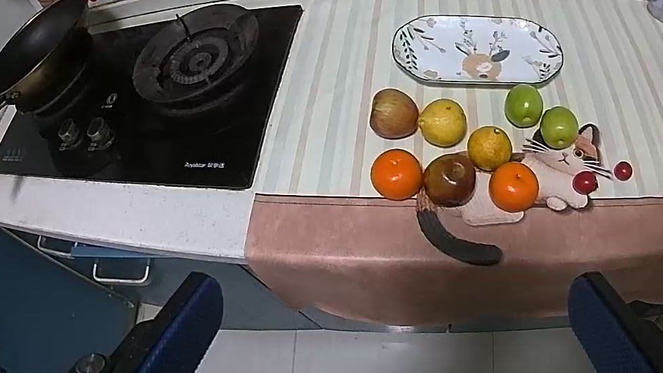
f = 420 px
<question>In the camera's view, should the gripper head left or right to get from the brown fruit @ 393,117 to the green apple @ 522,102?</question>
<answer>Right.</answer>
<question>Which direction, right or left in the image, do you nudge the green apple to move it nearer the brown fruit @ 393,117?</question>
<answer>Left.</answer>
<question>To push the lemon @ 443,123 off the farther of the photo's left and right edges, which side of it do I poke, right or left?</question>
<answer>Right.</answer>
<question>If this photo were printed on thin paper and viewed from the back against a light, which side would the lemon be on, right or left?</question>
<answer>Left.</answer>
